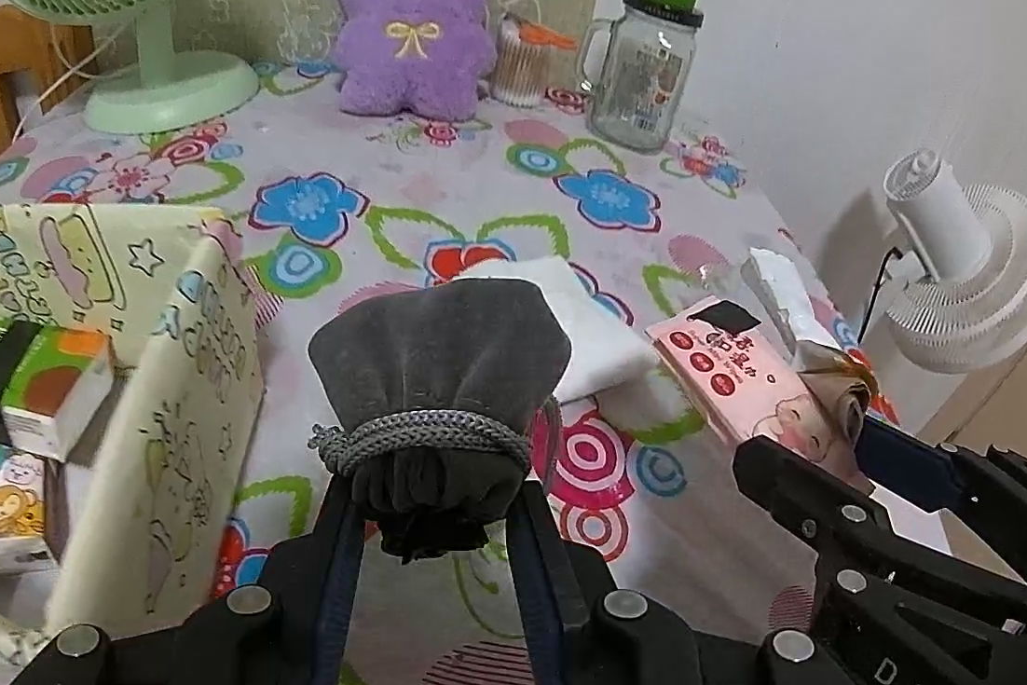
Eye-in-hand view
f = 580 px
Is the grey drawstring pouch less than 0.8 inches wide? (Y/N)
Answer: N
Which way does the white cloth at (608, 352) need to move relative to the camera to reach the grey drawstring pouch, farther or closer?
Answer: Closer
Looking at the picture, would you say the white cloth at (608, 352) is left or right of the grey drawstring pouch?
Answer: Right
